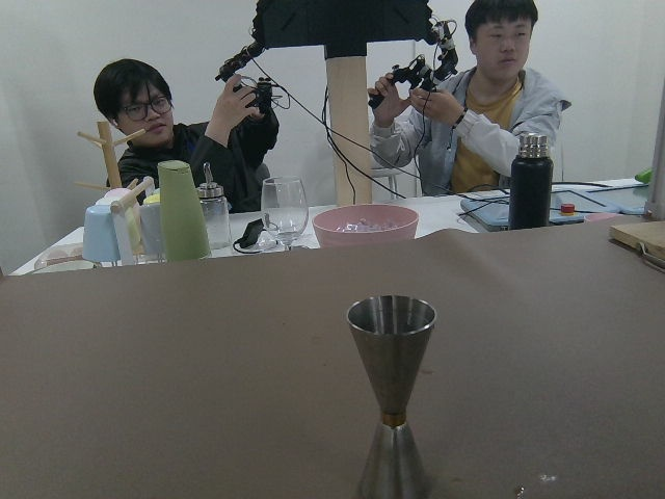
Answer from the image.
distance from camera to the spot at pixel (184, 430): 14 inches
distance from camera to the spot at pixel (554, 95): 60 inches
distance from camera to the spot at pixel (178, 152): 58 inches
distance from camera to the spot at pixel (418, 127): 67 inches
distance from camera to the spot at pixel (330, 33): 47 inches
